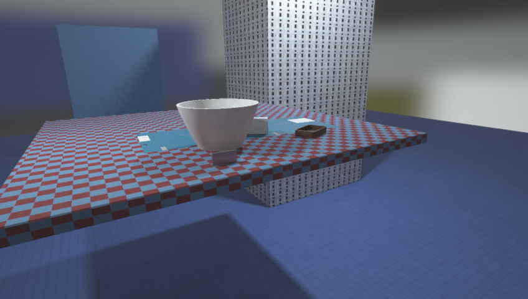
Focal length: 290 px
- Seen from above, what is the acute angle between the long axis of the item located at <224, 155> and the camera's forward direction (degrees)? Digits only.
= 61
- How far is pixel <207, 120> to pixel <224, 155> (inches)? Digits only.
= 3.7
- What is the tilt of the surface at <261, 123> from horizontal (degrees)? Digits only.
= 90
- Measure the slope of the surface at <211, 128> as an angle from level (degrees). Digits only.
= 68
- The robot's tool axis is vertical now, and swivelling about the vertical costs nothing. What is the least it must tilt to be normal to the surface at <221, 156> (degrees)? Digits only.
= 90
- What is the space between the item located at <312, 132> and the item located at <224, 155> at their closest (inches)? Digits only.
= 10.4
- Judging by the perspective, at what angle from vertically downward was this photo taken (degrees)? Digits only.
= 74
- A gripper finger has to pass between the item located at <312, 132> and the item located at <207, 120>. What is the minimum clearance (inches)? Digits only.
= 5.6
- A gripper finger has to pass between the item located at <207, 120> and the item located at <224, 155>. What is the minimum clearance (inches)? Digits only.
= 2.5
